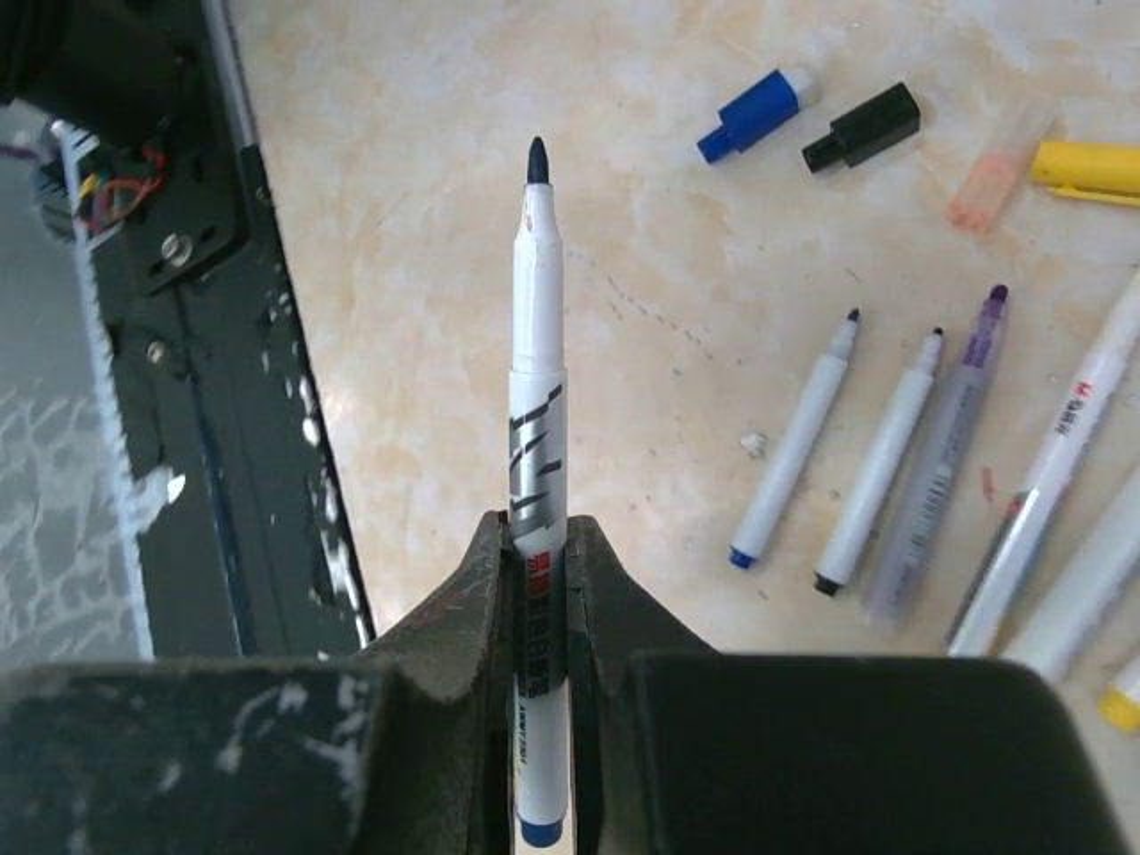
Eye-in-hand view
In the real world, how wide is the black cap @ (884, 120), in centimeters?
1.4 cm
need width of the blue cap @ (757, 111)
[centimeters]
1.4 cm
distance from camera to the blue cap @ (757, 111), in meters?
0.224 m
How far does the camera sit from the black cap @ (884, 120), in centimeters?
20.9 cm
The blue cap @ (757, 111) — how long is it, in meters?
0.043 m
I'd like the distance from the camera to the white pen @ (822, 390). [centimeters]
21.4 cm
